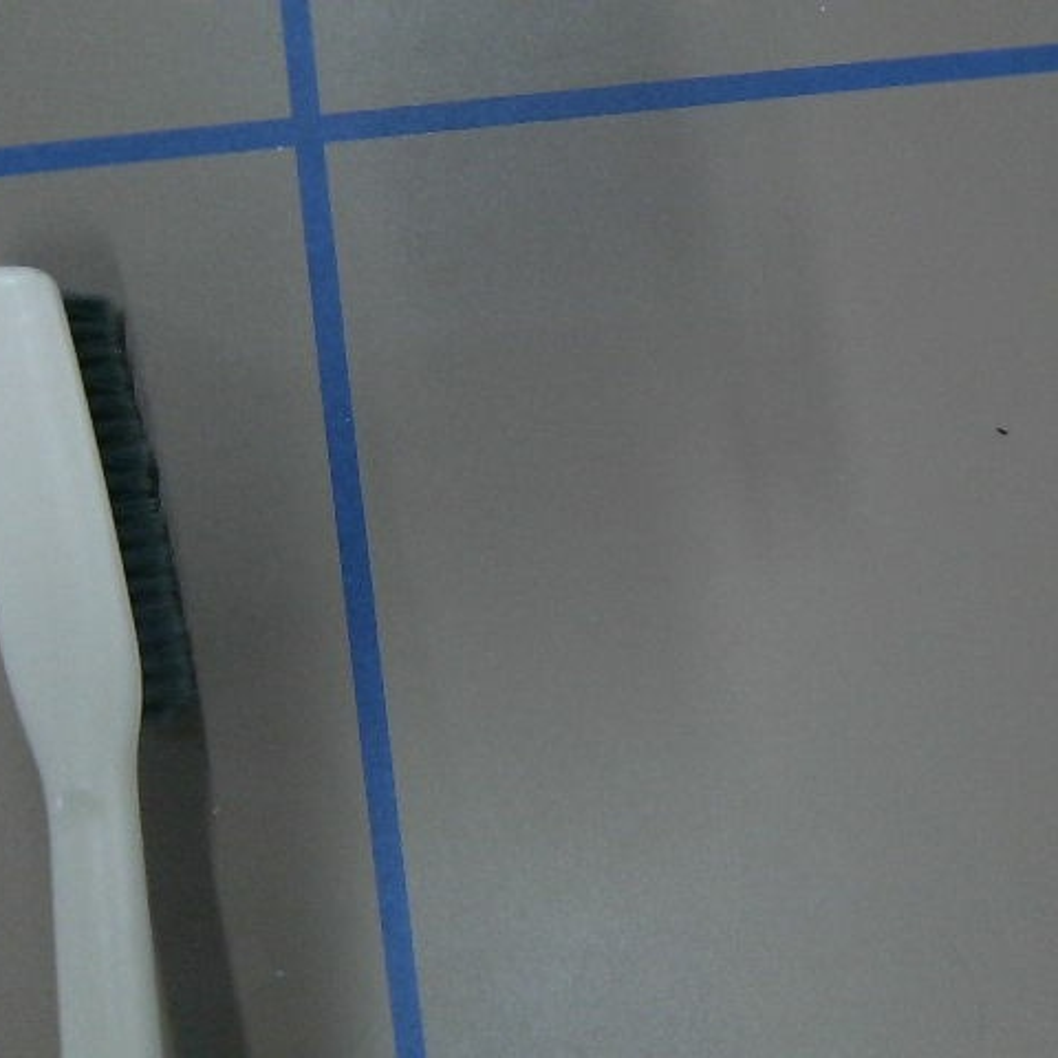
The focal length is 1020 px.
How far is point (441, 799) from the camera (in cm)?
35.2
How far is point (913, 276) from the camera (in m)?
0.367
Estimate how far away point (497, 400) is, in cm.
35.8
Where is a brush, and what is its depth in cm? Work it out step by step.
Position in the image: (38, 384)
Edge pixels: (7, 674), (185, 642)
Size in pixels = sqrt((185 - 7)^2 + (674 - 642)^2) = 181 px
Real size: about 5.8 cm
Depth = focal length * real size / size in pixels = 1020 * 5.8 / 181 = 32.7 cm
